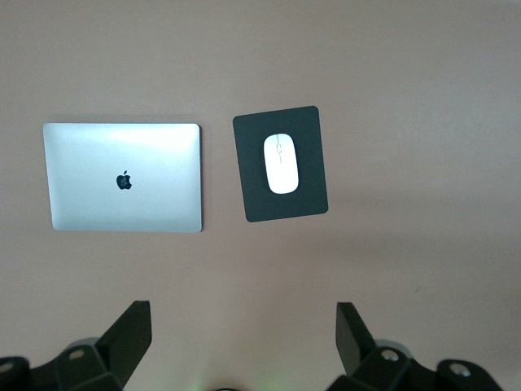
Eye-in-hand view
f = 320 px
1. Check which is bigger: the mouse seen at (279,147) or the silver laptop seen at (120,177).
the silver laptop
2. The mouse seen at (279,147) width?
6 centimetres
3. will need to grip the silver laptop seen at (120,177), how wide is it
21 centimetres
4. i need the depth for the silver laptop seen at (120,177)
61 centimetres
